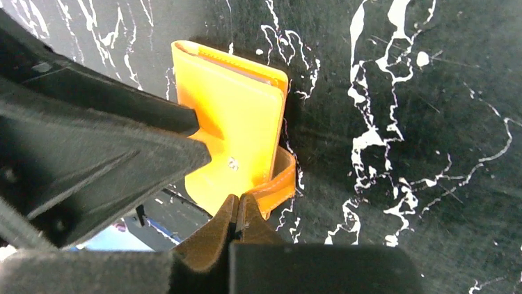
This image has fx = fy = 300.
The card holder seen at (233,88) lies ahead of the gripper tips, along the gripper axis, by 0.038 meters.
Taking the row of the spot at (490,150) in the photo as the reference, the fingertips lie below it.
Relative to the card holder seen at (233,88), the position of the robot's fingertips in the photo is lower.
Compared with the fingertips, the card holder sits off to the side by 0.002 meters to the left.
